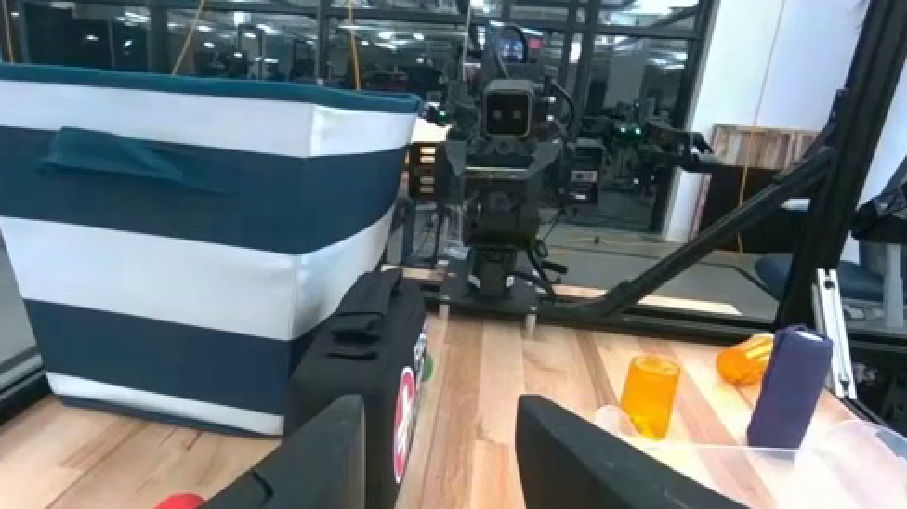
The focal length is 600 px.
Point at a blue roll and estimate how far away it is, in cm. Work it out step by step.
Position in the image: (801, 357)
Opposite edges: (774, 446), (808, 330)
Size in the image = sqrt((808 - 774)**2 + (446 - 330)**2) = 121 px
True size ~ 10.2 cm
Distance = focal length * true size / size in the image = 600 * 10.2 / 121 = 50.6 cm
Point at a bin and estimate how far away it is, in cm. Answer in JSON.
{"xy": [194, 192], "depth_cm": 40.5}
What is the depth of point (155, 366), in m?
0.477
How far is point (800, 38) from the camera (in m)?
4.254
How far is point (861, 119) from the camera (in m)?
0.627
